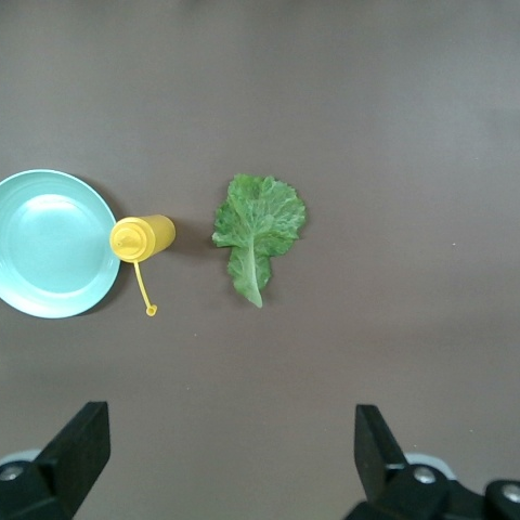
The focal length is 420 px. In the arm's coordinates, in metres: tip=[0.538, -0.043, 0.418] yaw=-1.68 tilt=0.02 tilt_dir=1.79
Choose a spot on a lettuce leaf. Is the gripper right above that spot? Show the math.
Lettuce leaf: pixel (258, 230)
Going straight down, the gripper lands at: (258, 269)
Error right in the picture ≈ 0.000 m
Error up in the picture ≈ 0.053 m
Picture right, in the arm's axes = (cos(yaw), sin(yaw)) = (cos(-1.68), sin(-1.68)) = (-0.109, -0.994)
Picture up, in the arm's axes = (-sin(yaw), cos(yaw)) = (0.994, -0.109)
Move = error right * picture right + error up * picture up = 0.000 * (-0.109, -0.994) + 0.053 * (0.994, -0.109) = (0.053, -0.006) m
Goal = tip + move = (0.538, -0.043) + (0.053, -0.006) = (0.591, -0.049) m
Distance to move = sqrt(0.053^2 + (-0.006)^2) = 0.053 m
Lined up (within 0.02 m)? 0.053 >= 0.02, so no
